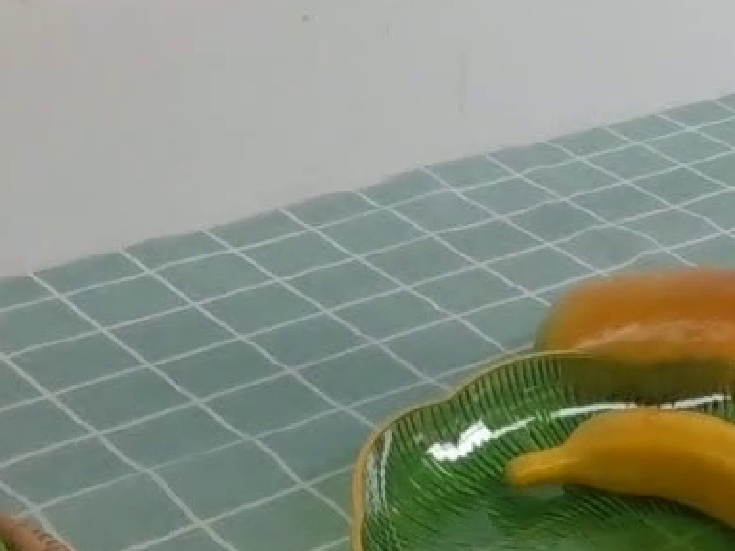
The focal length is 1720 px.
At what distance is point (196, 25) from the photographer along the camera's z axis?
2.897 feet

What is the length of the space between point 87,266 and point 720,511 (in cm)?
36.4

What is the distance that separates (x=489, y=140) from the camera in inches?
40.89

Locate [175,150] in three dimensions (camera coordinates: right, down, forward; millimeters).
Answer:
(-97, -63, 901)

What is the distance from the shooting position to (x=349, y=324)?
0.834 m

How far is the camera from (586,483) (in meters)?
0.691

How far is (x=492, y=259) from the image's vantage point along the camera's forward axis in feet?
2.979

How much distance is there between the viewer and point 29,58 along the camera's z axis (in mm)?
834

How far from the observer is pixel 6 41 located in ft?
2.705

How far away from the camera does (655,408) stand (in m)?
0.711

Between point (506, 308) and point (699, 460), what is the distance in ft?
0.701

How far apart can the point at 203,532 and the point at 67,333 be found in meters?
0.174

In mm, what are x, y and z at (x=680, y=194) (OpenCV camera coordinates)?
(182, -48, 1002)

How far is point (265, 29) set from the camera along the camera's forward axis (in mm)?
909

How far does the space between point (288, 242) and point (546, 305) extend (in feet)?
0.472

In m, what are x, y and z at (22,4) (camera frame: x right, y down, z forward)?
(-0.156, -0.122, 0.824)

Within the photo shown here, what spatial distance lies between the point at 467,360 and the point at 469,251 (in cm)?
12.2

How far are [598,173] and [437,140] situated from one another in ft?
0.323
